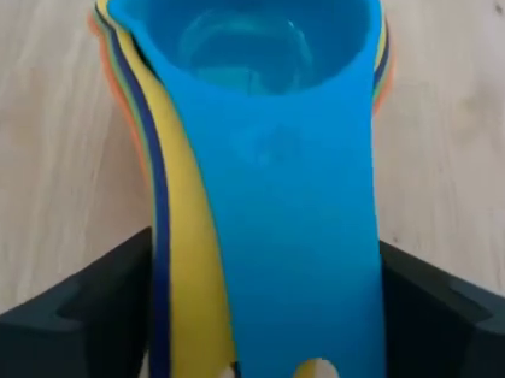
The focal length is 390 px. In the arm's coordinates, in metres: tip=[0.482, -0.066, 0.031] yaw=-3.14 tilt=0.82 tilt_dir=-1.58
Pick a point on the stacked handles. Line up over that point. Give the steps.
Stacked handles: pixel (303, 258)
Where the gripper would land: (245, 241)
Gap right in the picture ≈ 0.008 m
Gap up in the picture ≈ -0.012 m
Picture right, in the arm's axes = (cos(yaw), sin(yaw)) = (cos(-3.14), sin(-3.14)) = (-1.000, -0.002)
Picture up, in the arm's axes = (-sin(yaw), cos(yaw)) = (0.002, -1.000)
Move = gap right × picture right + gap up × picture up = 0.008 × (-1.000, -0.002) + (-0.012) × (0.002, -1.000) = (-0.008, 0.012) m
New position = tip + move = (0.482, -0.066) + (-0.008, 0.012) = (0.474, -0.054) m
Length of the move = √((-0.008)² + 0.012²) = 0.014 m
Already lined up (within 0.02 m)? 0.014 < 0.02, so yes
